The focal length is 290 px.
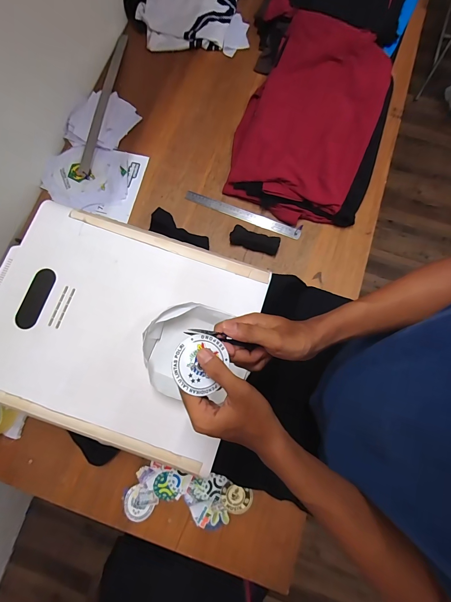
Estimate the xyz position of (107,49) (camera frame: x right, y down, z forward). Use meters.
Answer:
(-0.374, -0.798, 0.931)

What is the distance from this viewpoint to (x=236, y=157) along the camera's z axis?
31.02 inches

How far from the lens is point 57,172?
814 millimetres

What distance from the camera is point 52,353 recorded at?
55.0 centimetres

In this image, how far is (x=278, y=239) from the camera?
752mm

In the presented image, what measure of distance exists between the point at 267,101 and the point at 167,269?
1.993 feet

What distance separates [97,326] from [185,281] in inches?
7.55

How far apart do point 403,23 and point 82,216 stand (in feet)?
3.815

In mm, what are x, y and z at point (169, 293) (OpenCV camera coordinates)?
(-112, -16, 584)

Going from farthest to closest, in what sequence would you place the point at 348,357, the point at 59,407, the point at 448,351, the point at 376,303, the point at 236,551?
the point at 236,551 → the point at 59,407 → the point at 348,357 → the point at 376,303 → the point at 448,351

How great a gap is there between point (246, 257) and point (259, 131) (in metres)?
0.352

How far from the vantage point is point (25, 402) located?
1.750 ft

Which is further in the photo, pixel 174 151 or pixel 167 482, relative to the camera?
pixel 174 151

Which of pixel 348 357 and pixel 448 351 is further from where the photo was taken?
pixel 348 357

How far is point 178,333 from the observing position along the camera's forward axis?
0.554 metres

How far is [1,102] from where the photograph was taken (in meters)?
0.746

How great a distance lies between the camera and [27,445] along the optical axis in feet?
2.234

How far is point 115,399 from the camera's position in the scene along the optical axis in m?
0.534

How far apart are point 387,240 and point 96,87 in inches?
59.67

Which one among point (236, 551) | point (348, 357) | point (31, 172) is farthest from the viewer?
point (31, 172)

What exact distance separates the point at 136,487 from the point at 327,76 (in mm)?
1137

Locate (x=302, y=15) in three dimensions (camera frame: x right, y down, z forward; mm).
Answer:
(209, -773, 794)

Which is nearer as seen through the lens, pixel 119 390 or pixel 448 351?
pixel 448 351
